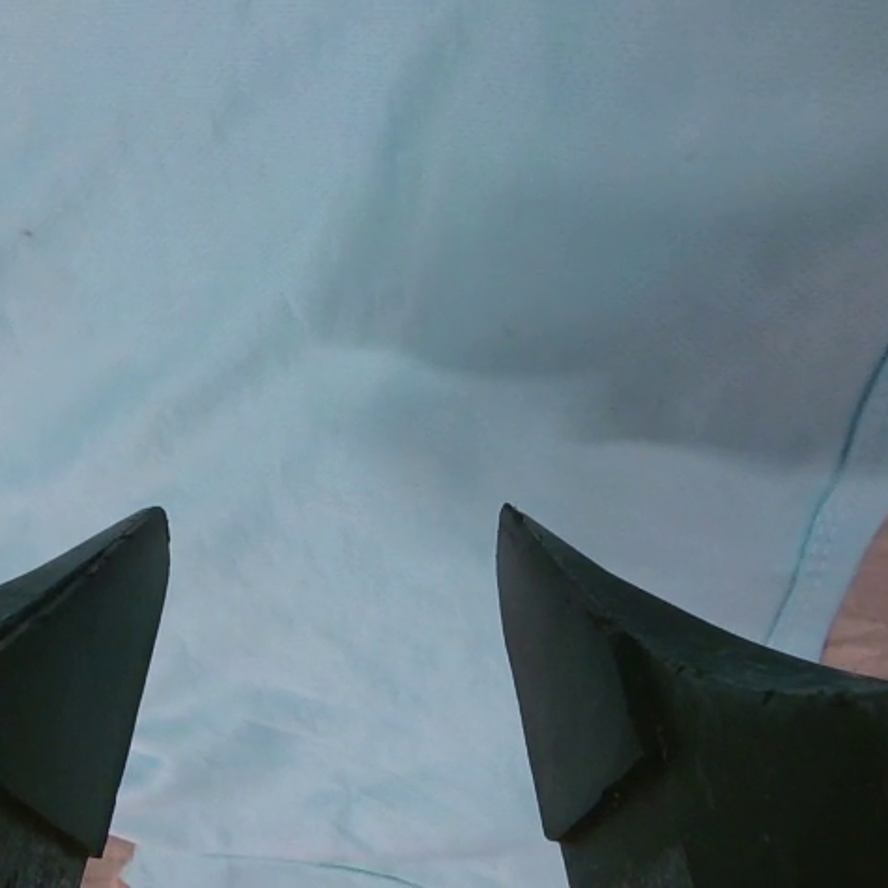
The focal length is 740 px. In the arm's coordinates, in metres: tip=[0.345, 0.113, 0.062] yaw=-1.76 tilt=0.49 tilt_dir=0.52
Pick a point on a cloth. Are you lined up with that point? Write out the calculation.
Cloth: at (305, 365)
Spot straight below the gripper: (399, 418)
Offset right in the picture ≈ -0.026 m
Offset up in the picture ≈ 0.011 m
Picture right, in the arm's axes = (cos(yaw), sin(yaw)) = (cos(-1.76), sin(-1.76)) = (-0.188, -0.982)
Picture up, in the arm's axes = (-sin(yaw), cos(yaw)) = (0.982, -0.188)
Move = offset right * picture right + offset up * picture up = -0.026 * (-0.188, -0.982) + 0.011 * (0.982, -0.188) = (0.016, 0.023) m
New position = tip + move = (0.345, 0.113) + (0.016, 0.023) = (0.361, 0.136) m
Length of the move = sqrt(0.016^2 + 0.023^2) = 0.028 m
Lined up (within 0.02 m)? 0.028 >= 0.02, so no
